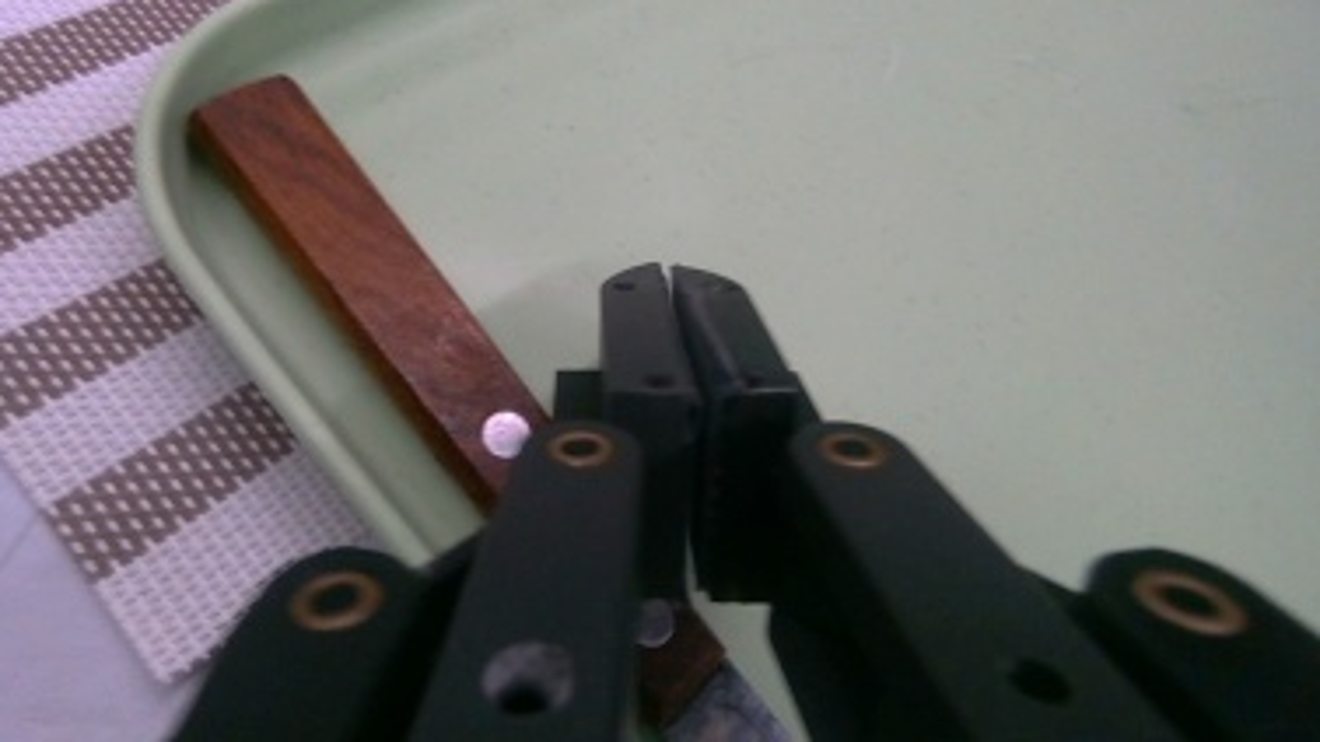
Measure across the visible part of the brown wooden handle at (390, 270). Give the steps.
Real size: about 1.3 cm
Edges: (339, 310), (419, 248)
Apparent size = sqrt((419 - 339)^2 + (310 - 248)^2) = 101 px
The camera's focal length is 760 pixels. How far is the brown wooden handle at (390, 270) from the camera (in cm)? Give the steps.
Distance = focal length * real size / apparent size = 760 * 1.3 / 101 = 9.8 cm
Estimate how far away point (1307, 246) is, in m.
0.174
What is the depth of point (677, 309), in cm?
9.4
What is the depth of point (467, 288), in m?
0.114
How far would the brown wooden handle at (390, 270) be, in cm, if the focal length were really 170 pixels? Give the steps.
Distance = focal length * real size / apparent size = 170 * 1.3 / 101 = 2.2 cm
